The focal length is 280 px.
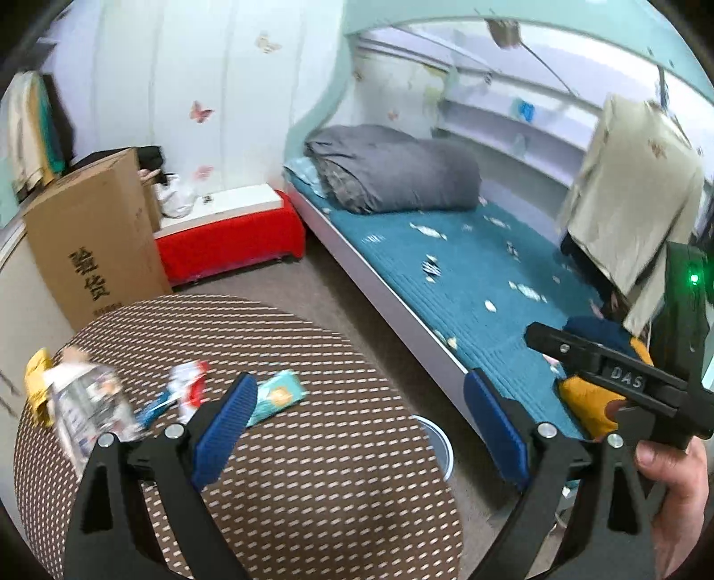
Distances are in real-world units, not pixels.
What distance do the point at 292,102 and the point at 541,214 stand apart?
162.2 cm

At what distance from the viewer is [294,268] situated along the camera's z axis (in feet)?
5.06

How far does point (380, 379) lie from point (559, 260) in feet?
4.73

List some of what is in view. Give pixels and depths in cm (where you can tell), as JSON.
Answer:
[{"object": "clear crumpled bag", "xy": [89, 406]}, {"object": "brown dotted cloth", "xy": [285, 468], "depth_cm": 20.4}, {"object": "cardboard box", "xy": [93, 241]}, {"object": "red bench", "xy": [226, 241], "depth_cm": 124.2}, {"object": "grey duvet", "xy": [392, 173], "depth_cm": 114.7}, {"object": "teal packet", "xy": [276, 397], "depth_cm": 23.4}]

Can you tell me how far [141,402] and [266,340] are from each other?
172 mm

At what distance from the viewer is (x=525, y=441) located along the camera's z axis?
62 millimetres

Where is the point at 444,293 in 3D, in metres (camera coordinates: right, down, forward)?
(0.277, -0.014, 0.858)

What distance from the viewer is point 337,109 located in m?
1.39

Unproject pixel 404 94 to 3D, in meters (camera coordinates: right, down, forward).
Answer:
(0.309, -1.396, 1.491)

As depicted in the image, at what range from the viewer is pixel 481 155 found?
1.59 metres

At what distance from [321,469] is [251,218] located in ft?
4.18

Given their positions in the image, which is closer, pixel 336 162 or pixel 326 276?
pixel 336 162

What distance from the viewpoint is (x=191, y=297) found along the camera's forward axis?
33.7 centimetres

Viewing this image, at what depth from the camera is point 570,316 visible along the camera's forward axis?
0.86 metres

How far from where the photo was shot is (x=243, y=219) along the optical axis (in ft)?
4.03

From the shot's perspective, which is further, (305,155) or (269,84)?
(305,155)

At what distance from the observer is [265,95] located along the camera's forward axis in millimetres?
1133

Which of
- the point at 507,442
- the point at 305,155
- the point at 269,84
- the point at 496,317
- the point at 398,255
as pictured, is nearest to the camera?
the point at 507,442
